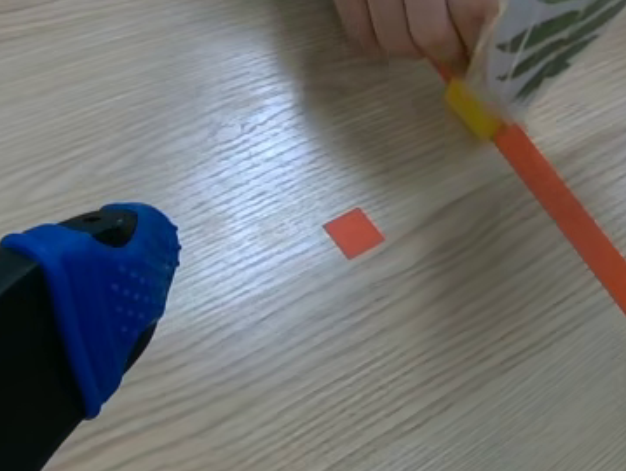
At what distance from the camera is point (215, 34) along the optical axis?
0.346m

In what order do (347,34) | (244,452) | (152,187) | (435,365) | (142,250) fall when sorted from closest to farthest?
(142,250) < (244,452) < (435,365) < (152,187) < (347,34)

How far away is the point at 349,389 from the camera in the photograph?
0.273 m

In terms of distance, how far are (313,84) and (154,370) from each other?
15.5 cm

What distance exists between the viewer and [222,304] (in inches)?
11.15

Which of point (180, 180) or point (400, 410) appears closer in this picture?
point (400, 410)

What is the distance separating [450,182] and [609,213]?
0.268 feet

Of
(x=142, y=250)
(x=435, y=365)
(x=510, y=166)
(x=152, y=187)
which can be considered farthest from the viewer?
(x=510, y=166)

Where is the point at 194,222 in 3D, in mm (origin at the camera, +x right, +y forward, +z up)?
(-49, 298, 6)

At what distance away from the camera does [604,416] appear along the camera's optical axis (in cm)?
27.8

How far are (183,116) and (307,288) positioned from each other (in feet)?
0.331

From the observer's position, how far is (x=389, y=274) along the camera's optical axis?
0.973 feet

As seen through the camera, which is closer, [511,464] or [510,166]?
[511,464]

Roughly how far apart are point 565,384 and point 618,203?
0.102 metres

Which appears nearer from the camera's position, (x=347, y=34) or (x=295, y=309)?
(x=295, y=309)

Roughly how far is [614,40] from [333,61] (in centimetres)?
17.0

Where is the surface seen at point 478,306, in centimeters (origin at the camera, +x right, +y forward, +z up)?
(7.2, 29.4, -3.1)

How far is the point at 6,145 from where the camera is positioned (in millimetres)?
305

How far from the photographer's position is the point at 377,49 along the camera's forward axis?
1.061 feet

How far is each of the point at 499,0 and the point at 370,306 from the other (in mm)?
142

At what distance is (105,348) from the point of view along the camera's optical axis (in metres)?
0.099

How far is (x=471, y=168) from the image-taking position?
32.7cm

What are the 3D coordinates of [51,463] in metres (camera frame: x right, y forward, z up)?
(-0.089, 0.250, -0.078)
